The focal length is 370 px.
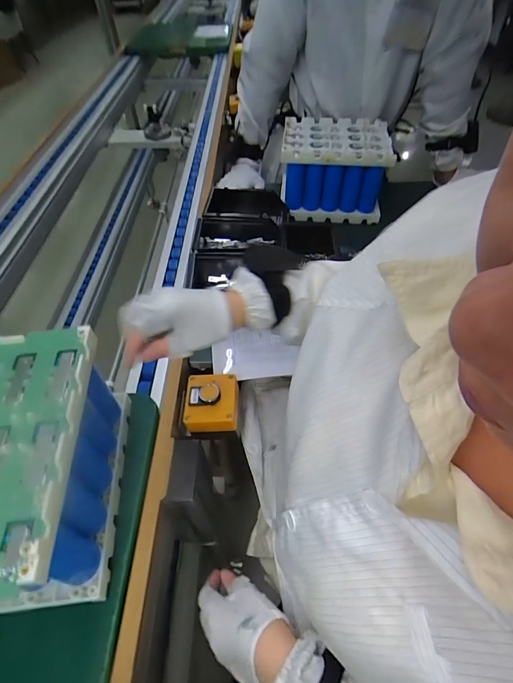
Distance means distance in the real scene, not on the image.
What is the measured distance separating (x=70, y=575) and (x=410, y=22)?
1.05m

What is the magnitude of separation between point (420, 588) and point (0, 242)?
3.243 feet

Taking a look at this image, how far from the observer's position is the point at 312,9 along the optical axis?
0.67 meters

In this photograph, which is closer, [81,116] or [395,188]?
[395,188]

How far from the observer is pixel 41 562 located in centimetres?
26.6

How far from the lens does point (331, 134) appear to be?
805mm

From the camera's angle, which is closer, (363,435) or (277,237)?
(363,435)

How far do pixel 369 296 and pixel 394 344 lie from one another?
1.86 inches

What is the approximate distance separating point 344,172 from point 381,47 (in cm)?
26.1

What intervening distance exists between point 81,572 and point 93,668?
0.12 meters

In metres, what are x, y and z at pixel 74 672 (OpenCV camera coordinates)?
(-0.190, 0.345, 0.383)

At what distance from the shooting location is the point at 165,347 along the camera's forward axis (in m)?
0.38

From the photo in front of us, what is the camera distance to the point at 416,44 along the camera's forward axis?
29.94 inches

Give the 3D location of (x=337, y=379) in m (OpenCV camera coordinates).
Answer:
(0.069, 0.033, 0.316)

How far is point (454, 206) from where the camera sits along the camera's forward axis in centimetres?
27.9

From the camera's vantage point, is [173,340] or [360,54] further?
[360,54]

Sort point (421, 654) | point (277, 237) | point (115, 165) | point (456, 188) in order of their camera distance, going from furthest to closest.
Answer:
1. point (115, 165)
2. point (277, 237)
3. point (456, 188)
4. point (421, 654)

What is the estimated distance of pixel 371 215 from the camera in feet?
2.72

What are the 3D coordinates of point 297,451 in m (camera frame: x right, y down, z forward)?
(0.039, 0.104, 0.346)

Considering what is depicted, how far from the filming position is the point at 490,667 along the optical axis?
0.20 metres

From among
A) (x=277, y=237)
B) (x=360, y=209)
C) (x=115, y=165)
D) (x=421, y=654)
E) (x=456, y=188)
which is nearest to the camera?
(x=421, y=654)

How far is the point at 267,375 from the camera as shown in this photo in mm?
597

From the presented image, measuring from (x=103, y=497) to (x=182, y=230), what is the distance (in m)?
0.60
